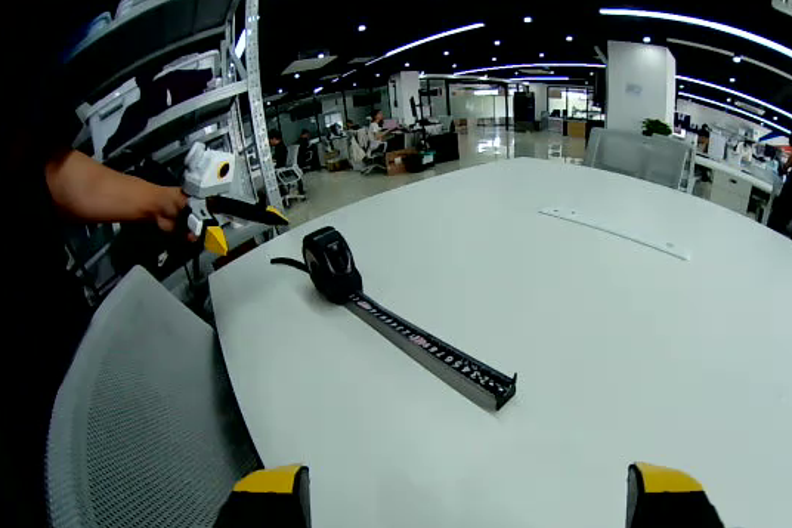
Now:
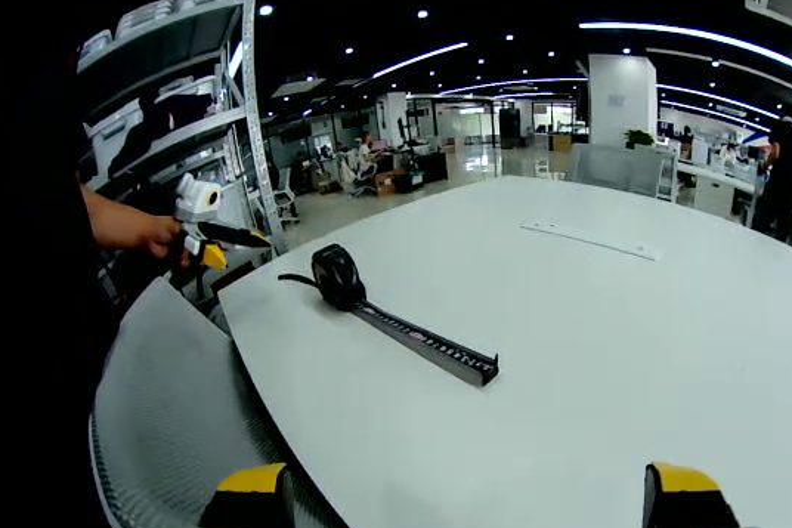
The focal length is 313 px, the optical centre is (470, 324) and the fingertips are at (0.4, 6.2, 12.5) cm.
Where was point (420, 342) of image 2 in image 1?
[422, 349]
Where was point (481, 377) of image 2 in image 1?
[495, 400]
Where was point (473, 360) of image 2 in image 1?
[486, 377]
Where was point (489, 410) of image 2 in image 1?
[504, 442]
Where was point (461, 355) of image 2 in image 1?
[471, 370]
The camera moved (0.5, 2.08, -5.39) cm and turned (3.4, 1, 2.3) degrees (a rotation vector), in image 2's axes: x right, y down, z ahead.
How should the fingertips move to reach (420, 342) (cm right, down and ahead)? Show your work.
Same point in image 1: (422, 349)
Lens distortion: small
Corrected for the turn = (422, 349) rotated by (-3.4, -1, -2.3) degrees = (417, 370)
Disparity in y = 370 − 342 = 28 px
Pixels from centre = 370 − 324 = 46 px
Depth = (focal length × move down − pixels from centre × move ahead) ÷ disparity = (313 × 2.08 − 46 × (-5.39)) ÷ 28 = (651.04 − (-247.94)) ÷ 28 = 898.98 ÷ 28 = 32.1 cm
Right of the camera = (x − centre x) × depth ÷ focal length = (420 − 470) × 32.1 ÷ 313 = -5.1 cm
Down from the camera = (y − centre y) × depth ÷ focal length = (342 − 324) × 32.1 ÷ 313 = 1.8 cm
Offset = (right, down, depth) − fingertips = (-5.1, 1.8, 32.1) − (0.4, 6.2, 12.5) = (-5.5, -4.4, 19.6) cm
Between the fingers? no
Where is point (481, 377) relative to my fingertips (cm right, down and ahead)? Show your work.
Same point in image 1: (495, 400)
Lens distortion: small
Corrected for the turn = (495, 400) rotated by (-3.4, -1, -2.3) degrees = (493, 419)
Disparity in y = 419 − 377 = 42 px
Pixels from centre = 419 − 324 = 95 px
Depth = (focal length × move down − pixels from centre × move ahead) ÷ disparity = (313 × 2.08 − 95 × (-5.39)) ÷ 42 = (651.04 − (-512.05)) ÷ 42 = 1163.09 ÷ 42 = 27.7 cm
Right of the camera = (x − centre x) × depth ÷ focal length = (481 − 470) × 27.7 ÷ 313 = 1.0 cm
Down from the camera = (y − centre y) × depth ÷ focal length = (377 − 324) × 27.7 ÷ 313 = 4.7 cm
Offset = (right, down, depth) − fingertips = (1.0, 4.7, 27.7) − (0.4, 6.2, 12.5) = (0.6, -1.5, 15.2) cm
Between the fingers? no
